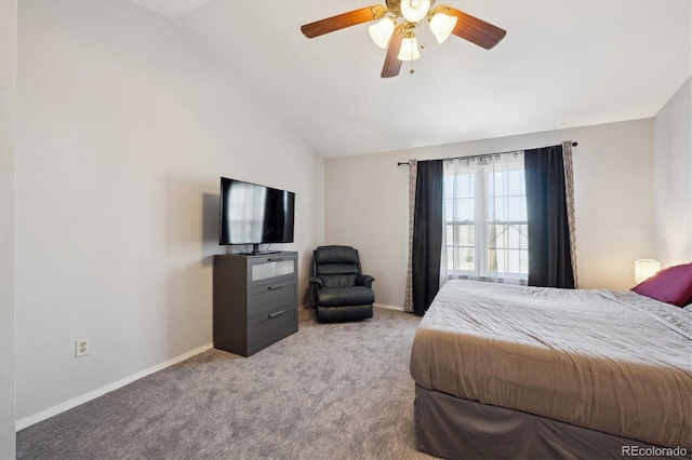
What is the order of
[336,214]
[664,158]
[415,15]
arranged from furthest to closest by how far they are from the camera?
[336,214] > [664,158] > [415,15]

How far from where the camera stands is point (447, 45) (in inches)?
90.8

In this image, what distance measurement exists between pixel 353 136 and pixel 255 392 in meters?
3.40

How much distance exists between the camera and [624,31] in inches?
79.5

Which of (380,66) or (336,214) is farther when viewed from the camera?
(336,214)

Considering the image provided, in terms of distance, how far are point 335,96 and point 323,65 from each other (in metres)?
0.47

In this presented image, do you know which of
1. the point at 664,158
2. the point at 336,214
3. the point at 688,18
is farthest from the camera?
the point at 336,214

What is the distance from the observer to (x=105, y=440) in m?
1.51

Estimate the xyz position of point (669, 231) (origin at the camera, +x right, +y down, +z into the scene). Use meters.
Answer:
(3.24, 0.02, 2.62)

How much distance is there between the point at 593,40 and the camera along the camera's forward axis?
82.8 inches

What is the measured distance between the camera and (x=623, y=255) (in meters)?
3.05

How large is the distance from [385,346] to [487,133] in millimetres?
3047

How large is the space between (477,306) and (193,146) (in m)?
2.95

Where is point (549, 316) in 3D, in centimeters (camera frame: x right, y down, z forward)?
(137, 59, 176)

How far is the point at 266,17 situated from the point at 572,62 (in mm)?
2720

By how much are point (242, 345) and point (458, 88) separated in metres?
3.43

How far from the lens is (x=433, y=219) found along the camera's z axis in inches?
152

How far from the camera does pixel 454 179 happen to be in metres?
3.82

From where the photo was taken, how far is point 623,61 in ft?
7.43

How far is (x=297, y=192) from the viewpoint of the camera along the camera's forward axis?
409cm

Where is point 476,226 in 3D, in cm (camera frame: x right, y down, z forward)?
(184, -5, 370)

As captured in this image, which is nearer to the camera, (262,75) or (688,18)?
(688,18)
